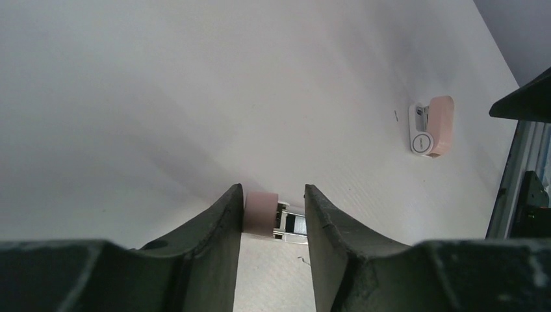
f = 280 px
1. Q: distance between the surface at column 346, row 121 and the surface at column 289, row 259? Answer in a sentence.
The actual distance between the surface at column 346, row 121 and the surface at column 289, row 259 is close to 13.8 cm.
2. What's the z-distance of the surface at column 44, row 35 from the camera? Answer in a sentence.
From where the picture was taken, the surface at column 44, row 35 is about 15.7 cm away.
3. the depth at the surface at column 49, row 119? Answer in a sentence.
The distance between the lens and the surface at column 49, row 119 is 15.2 cm.
4. Say whether the surface at column 289, row 259 sits closer to the lens than the surface at column 484, row 298 does.
no
5. Depth to the surface at column 141, row 132, please. Answer in a sentence.
In camera coordinates, the surface at column 141, row 132 has a depth of 17.5 cm.
6. So how far away from us is the surface at column 346, row 121 in this picture? Answer in a sentence.
The photo places the surface at column 346, row 121 at a depth of 27.0 cm.
